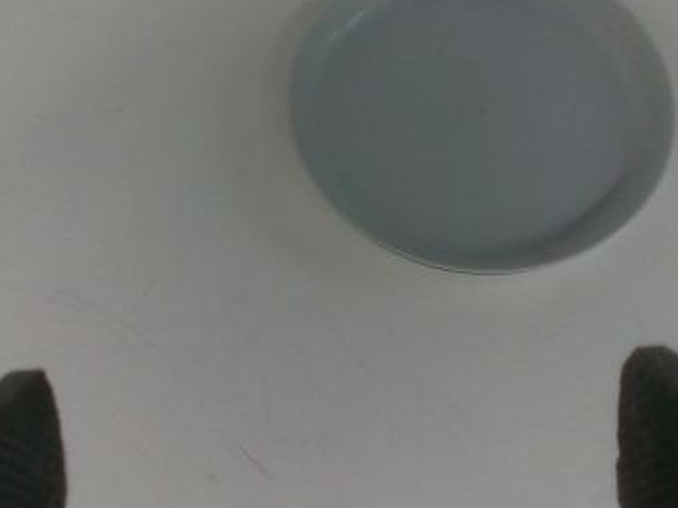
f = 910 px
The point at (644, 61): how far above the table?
Its height is 0.6 inches.

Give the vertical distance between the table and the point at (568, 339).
Its height is 0.0 inches.

